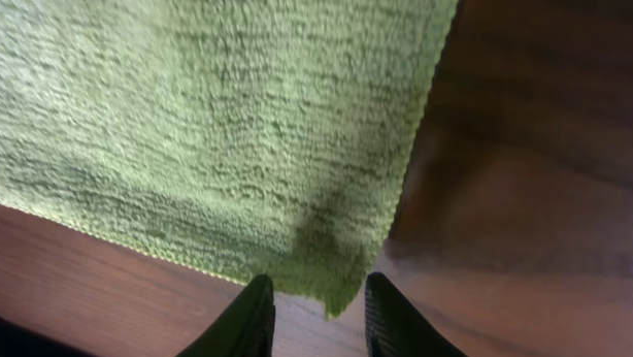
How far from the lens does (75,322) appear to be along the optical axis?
0.20 metres

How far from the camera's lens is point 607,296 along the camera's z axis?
0.09 meters

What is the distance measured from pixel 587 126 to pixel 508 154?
1.5 cm

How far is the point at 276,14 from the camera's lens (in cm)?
6.8

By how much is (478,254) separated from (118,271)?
0.15 meters

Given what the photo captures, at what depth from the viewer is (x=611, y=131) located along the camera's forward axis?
0.223 ft

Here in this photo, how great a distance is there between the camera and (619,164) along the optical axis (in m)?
0.07

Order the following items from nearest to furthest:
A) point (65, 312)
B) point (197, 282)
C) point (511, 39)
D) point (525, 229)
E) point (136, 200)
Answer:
point (511, 39)
point (525, 229)
point (136, 200)
point (197, 282)
point (65, 312)

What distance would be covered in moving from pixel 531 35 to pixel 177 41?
0.07 m

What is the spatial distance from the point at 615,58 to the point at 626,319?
74 mm

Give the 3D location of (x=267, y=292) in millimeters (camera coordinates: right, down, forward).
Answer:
(-13, 29, 86)

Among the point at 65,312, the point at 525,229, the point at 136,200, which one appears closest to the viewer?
the point at 525,229

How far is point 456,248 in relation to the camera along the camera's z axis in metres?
0.09

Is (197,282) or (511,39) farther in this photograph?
(197,282)

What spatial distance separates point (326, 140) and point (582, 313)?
0.290 ft

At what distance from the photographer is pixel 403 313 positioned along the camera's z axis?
0.07 m

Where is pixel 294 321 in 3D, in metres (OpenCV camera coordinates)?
(-0.009, 0.058, 0.137)

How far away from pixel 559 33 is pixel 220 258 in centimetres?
10.4

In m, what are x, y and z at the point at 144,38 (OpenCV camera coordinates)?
(-0.041, -0.033, 0.079)

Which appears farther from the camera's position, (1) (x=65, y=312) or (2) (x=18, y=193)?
(1) (x=65, y=312)

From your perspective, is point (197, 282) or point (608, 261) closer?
point (608, 261)

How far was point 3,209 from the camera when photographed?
0.501 feet

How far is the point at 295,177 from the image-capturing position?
87mm
